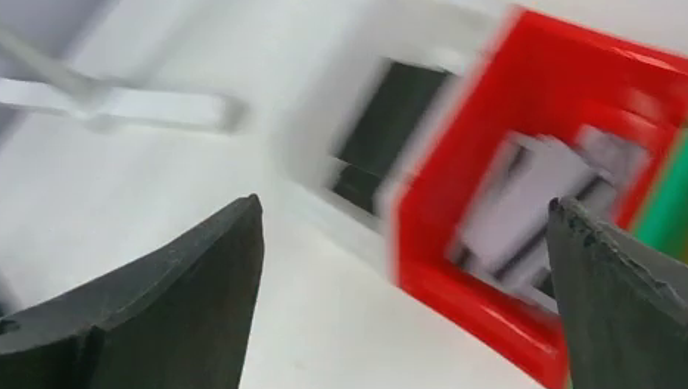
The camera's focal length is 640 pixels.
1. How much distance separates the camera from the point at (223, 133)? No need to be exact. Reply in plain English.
The range from the camera to the point at (223, 133) is 57 centimeters.
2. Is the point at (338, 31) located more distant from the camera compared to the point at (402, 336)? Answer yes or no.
Yes
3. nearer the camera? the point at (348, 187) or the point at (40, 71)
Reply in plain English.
Of the point at (348, 187) and the point at (40, 71), the one in front from the camera's view is the point at (348, 187).
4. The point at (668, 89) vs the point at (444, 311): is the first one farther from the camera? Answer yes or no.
No
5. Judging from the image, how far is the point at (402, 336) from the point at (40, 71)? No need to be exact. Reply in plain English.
The point at (402, 336) and the point at (40, 71) sit about 42 centimeters from each other.
